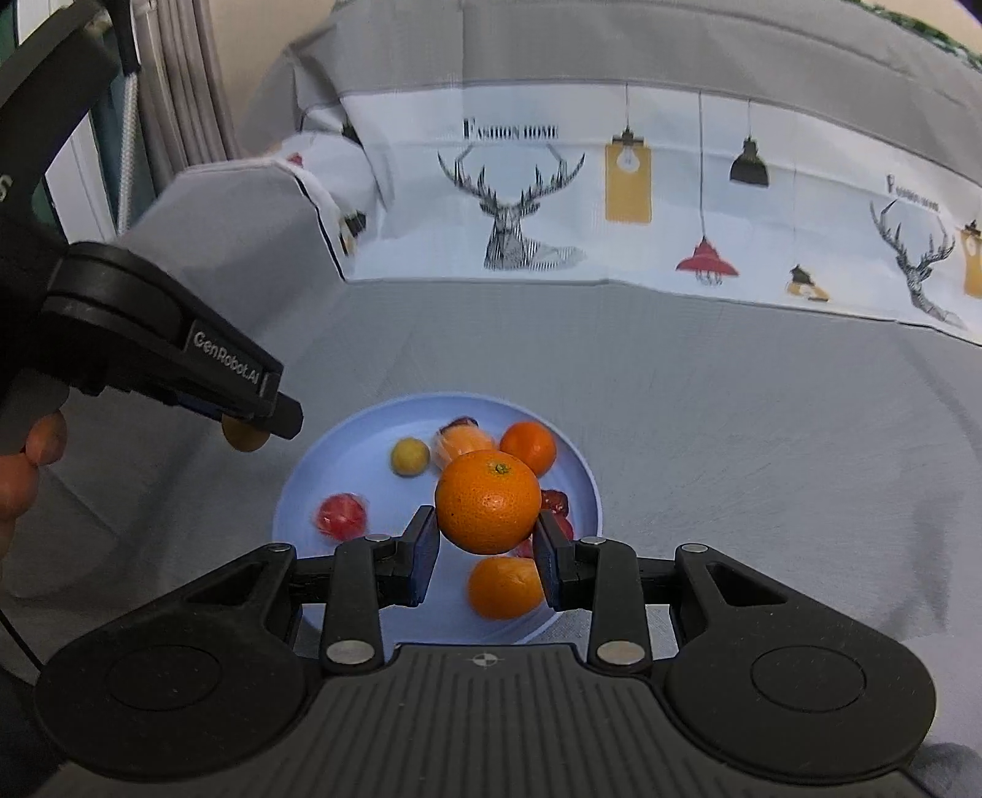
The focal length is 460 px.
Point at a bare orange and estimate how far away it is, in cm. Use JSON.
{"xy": [529, 441], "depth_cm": 29.3}
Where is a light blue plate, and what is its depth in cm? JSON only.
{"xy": [349, 461], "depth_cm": 31.3}
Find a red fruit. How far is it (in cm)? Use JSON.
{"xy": [342, 519], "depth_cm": 25.9}
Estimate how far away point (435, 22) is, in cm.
46.4
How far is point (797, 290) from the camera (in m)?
0.456
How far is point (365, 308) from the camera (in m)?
0.490
